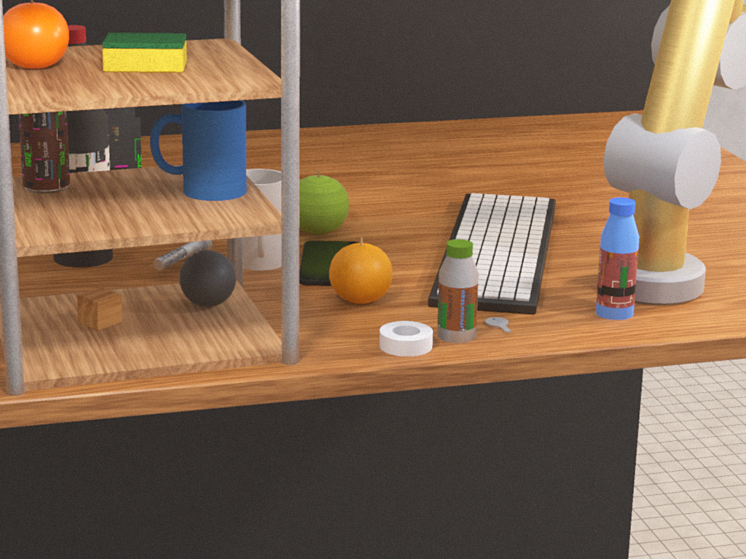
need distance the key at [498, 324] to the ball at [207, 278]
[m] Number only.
0.34
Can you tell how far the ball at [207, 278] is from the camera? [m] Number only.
1.95
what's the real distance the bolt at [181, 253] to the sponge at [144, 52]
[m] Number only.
0.41
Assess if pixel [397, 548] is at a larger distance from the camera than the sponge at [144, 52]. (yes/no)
yes
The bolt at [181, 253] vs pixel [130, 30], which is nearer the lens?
bolt at [181, 253]
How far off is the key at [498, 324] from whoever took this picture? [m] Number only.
1.97
